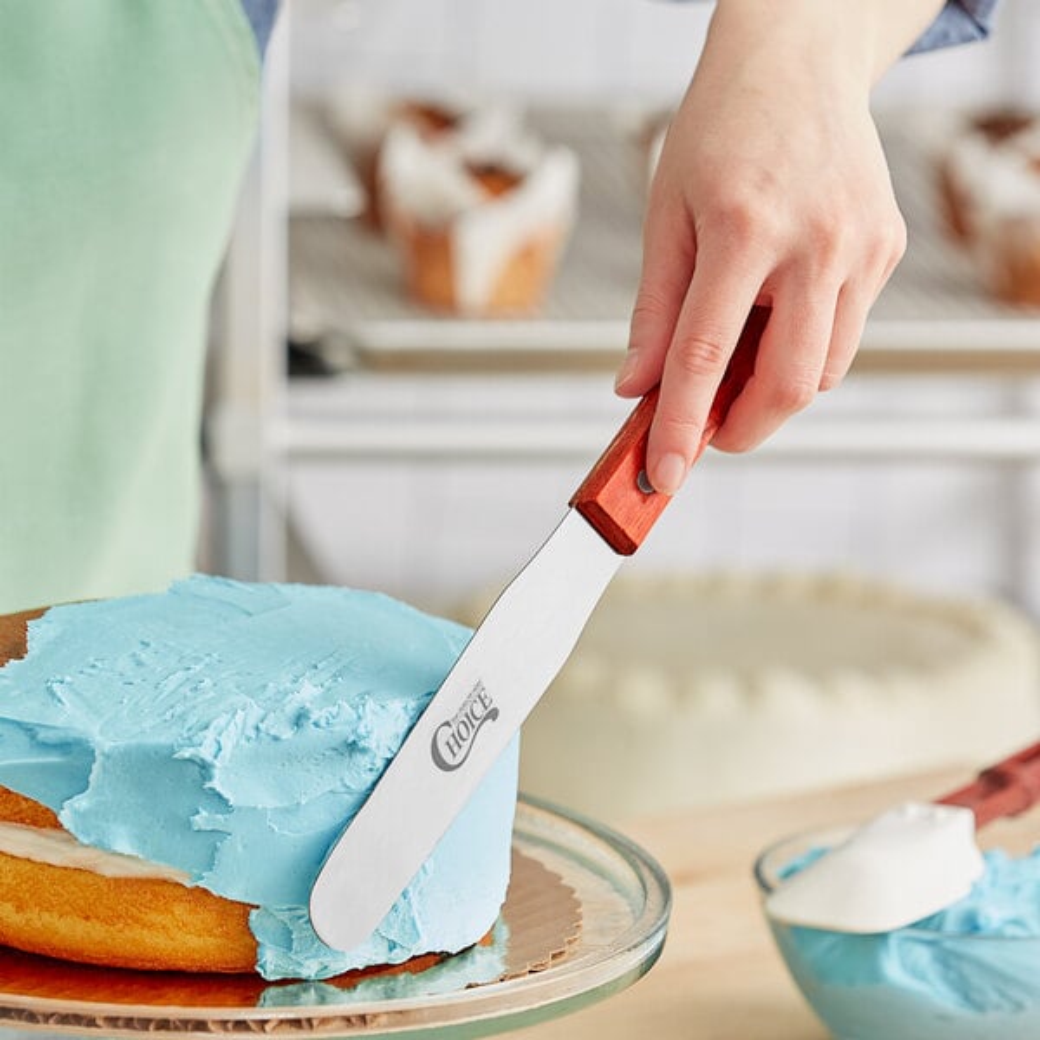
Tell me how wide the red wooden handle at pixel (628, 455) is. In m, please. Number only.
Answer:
0.025
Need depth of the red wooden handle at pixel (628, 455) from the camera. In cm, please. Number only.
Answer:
84.9
